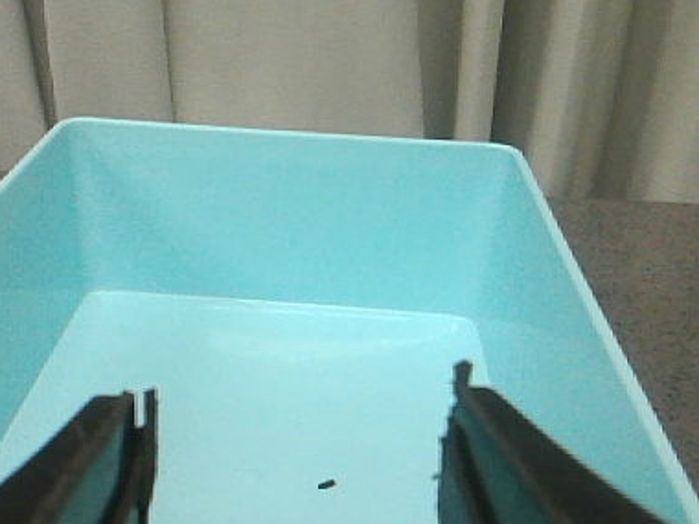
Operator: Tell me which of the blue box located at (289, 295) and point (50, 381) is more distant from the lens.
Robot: the blue box located at (289, 295)
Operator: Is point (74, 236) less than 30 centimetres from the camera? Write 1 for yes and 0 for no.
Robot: 0
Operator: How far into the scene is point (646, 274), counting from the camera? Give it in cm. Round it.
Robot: 57 centimetres
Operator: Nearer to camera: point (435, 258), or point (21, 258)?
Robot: point (21, 258)
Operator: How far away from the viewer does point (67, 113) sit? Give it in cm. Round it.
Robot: 63 centimetres
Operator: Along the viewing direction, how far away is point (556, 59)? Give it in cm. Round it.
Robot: 66 centimetres
